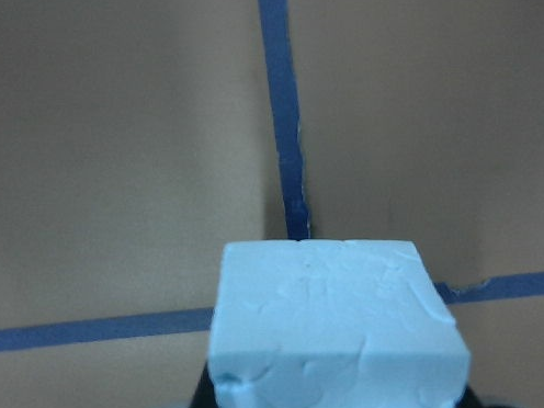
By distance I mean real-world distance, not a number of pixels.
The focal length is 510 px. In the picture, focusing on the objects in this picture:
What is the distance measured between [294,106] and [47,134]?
0.092 metres

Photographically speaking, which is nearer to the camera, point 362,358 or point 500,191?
point 362,358

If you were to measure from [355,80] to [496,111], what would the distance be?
51 millimetres

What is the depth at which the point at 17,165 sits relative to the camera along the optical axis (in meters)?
0.195

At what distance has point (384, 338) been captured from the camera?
4.64 inches

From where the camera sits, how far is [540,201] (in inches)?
7.31

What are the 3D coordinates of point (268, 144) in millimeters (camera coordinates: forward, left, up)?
(186, 1, 22)

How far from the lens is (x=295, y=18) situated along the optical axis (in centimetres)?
17.3

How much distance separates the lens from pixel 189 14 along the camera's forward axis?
175 millimetres

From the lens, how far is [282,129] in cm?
18.4

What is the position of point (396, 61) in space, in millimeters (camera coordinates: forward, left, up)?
(175, -43, 50)

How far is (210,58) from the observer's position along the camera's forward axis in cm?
17.9

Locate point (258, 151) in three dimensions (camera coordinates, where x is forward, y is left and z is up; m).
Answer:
(0.187, 0.005, 0.019)

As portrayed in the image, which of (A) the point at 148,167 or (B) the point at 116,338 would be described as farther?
(B) the point at 116,338

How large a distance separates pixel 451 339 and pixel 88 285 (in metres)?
0.145

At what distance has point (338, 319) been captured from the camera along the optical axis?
124 millimetres

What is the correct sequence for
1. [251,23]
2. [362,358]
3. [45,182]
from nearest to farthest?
1. [362,358]
2. [251,23]
3. [45,182]

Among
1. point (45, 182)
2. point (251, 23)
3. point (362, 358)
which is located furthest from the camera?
point (45, 182)

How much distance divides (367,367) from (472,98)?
0.108 m

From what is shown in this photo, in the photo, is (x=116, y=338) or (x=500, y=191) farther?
(x=116, y=338)

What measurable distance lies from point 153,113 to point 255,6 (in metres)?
0.053

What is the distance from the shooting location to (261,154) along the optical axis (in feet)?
0.615
